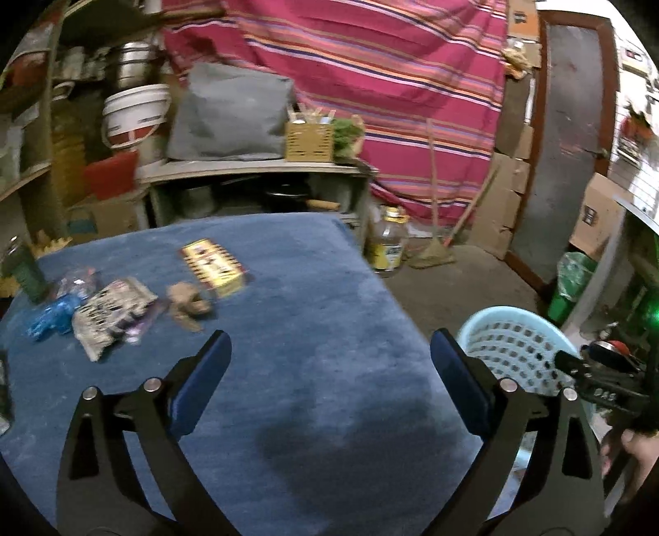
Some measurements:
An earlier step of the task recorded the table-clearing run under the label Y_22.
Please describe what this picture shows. The picture shows an open black gripper in front of a blue-covered table bearing several small items, in a cluttered room with shelves, cardboard boxes, a broom and a pink striped cloth hanging at the back.
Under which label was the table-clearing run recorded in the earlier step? The table-clearing run was recorded under the label Y_22.
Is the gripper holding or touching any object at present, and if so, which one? The gripper's jaws are open and hold nothing.
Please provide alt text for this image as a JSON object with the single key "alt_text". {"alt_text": "Open black gripper before a blue-covered table with small packets and wrappers, in a cluttered storage room with a pink striped cloth behind."}
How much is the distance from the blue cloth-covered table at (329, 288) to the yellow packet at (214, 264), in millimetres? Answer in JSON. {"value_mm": 159}
